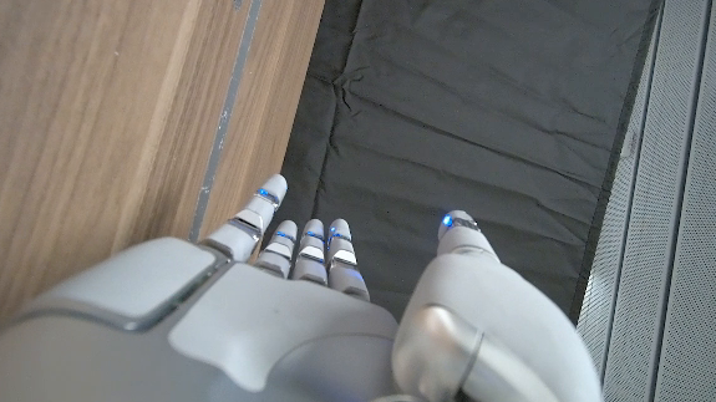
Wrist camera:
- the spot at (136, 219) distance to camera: 16.9 cm
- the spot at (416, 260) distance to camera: 65.6 cm
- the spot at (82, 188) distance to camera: 13.1 cm
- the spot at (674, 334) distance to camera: 105.3 cm
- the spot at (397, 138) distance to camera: 65.1 cm
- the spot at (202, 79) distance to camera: 20.3 cm
